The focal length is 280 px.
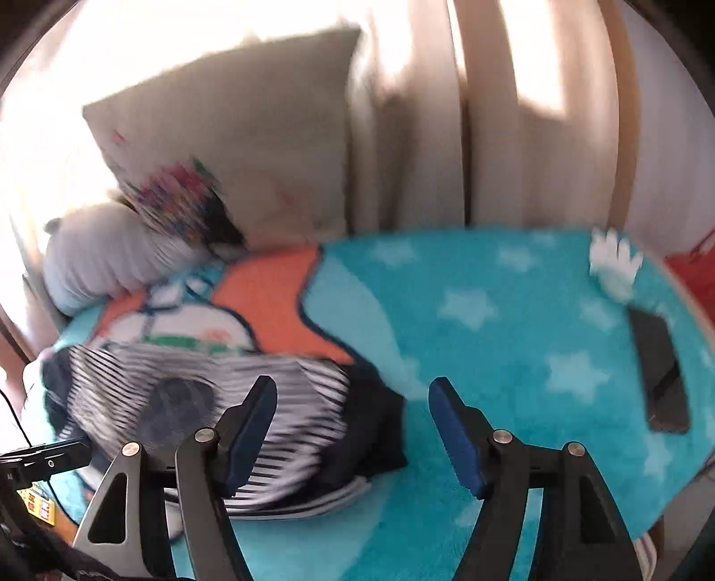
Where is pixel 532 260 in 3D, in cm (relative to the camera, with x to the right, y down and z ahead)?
(22.4, -5.8, 28.7)

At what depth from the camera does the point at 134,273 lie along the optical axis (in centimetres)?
33.3

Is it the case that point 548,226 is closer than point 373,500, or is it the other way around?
point 373,500

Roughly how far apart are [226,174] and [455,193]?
0.287 m

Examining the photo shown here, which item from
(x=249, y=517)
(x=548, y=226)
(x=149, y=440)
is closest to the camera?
(x=249, y=517)

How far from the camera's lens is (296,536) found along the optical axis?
120 millimetres

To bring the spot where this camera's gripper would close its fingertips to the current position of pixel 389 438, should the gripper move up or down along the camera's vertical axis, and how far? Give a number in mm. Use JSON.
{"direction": "down", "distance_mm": 40}

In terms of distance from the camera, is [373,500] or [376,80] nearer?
[373,500]

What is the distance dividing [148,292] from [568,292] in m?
0.598

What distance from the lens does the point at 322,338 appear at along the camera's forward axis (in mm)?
244

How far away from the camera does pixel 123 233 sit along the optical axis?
0.304 metres

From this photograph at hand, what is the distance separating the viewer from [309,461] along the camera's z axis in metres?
0.132

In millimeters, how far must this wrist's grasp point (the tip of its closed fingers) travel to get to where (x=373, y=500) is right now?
80

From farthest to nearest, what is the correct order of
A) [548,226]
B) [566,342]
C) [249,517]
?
[548,226] → [566,342] → [249,517]

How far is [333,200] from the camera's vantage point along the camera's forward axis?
1.070 feet

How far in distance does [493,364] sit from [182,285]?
40.7 centimetres

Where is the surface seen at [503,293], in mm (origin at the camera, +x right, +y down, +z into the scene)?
(155, -14, 252)

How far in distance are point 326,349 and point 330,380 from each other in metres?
0.071

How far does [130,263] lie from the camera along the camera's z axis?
0.322 metres

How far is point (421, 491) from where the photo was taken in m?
0.134

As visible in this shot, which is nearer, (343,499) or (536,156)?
(343,499)

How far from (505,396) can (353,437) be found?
0.377ft

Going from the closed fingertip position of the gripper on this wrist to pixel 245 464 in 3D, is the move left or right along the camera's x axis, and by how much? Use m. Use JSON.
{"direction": "left", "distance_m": 0.035}

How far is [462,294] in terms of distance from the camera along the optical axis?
0.857 ft

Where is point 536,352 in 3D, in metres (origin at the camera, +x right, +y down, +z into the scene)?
(0.155, 0.038, 0.192)

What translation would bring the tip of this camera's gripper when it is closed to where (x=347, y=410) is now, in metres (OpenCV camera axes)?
(-0.004, 0.024, 0.023)

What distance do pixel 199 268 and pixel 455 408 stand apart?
0.410m
